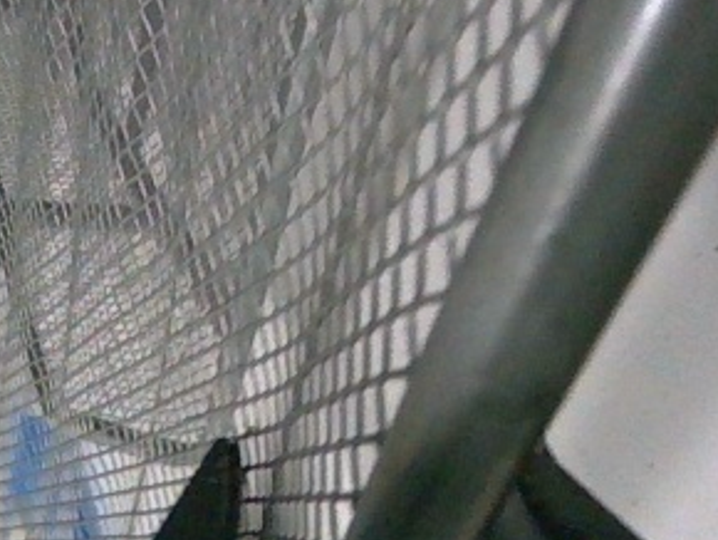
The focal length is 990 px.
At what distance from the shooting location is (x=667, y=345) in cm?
15.6

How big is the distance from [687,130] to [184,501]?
49mm

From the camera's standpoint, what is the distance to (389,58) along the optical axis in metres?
0.157

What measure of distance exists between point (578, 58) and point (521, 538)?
44 millimetres

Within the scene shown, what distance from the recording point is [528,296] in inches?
2.73

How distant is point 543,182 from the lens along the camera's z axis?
67 millimetres

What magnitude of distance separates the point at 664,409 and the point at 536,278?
0.098 meters

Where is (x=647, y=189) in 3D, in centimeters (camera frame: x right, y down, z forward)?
(1.8, -0.5, 6.4)

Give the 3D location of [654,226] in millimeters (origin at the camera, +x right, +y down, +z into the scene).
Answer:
(19, -3, 67)

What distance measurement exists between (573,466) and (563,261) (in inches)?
4.57

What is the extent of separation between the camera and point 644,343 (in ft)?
0.524

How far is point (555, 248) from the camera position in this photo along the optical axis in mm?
67

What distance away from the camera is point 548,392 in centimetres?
7.4

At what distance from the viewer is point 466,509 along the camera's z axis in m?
0.079

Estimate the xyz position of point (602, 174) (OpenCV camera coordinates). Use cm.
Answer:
(1.5, -0.6, 6.4)

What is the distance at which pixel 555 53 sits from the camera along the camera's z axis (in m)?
0.066
